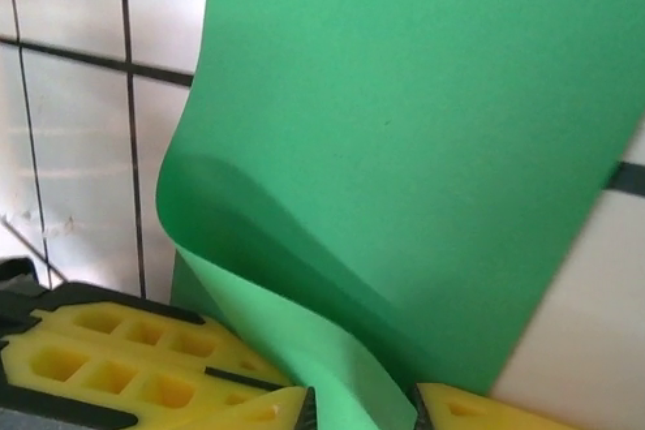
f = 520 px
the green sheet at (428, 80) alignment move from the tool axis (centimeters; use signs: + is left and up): -1.0, 5.6
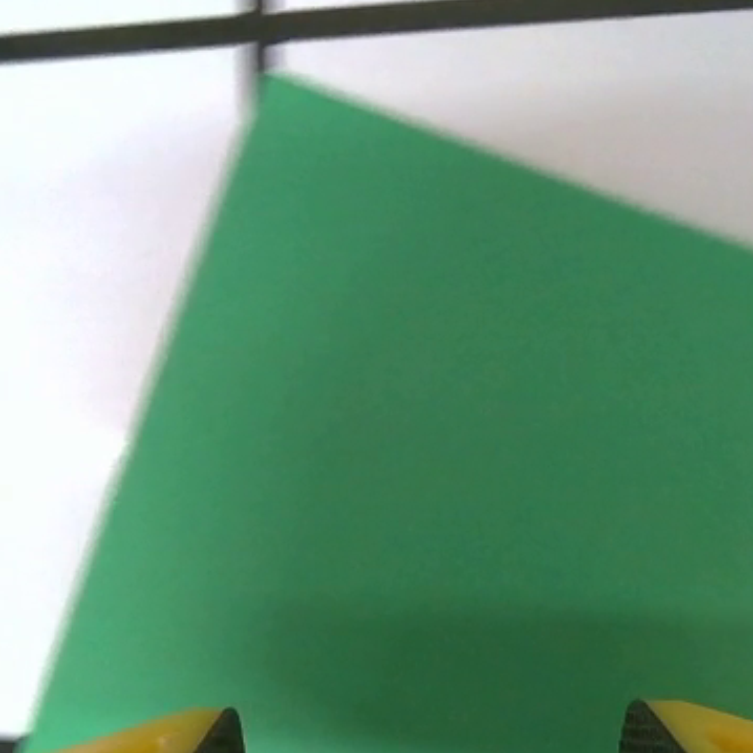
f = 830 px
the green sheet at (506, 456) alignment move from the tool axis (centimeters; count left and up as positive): -1.0, 2.3
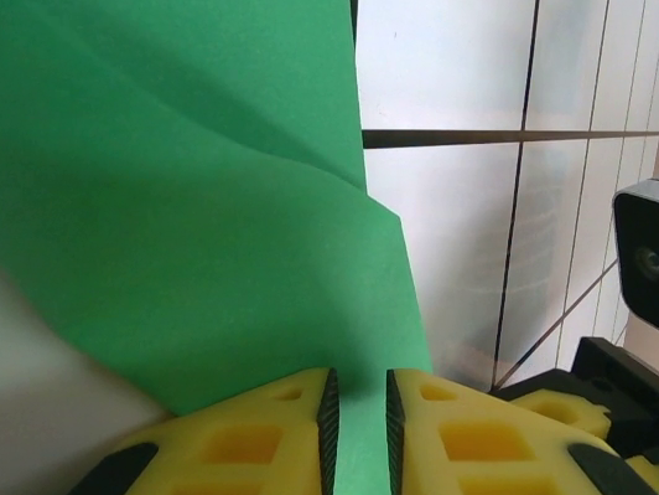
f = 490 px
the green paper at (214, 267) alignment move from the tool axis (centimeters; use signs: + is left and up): 2.2, 3.3
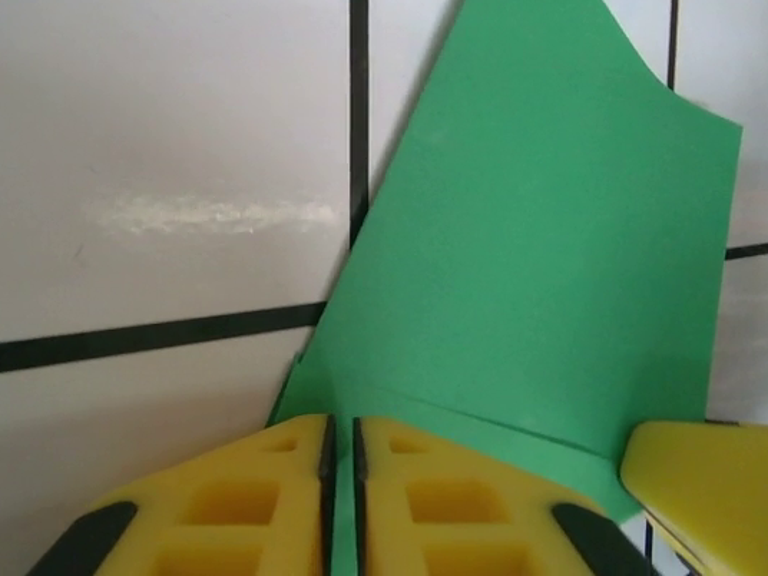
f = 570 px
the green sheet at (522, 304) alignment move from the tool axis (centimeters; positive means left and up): -3.8, 0.6
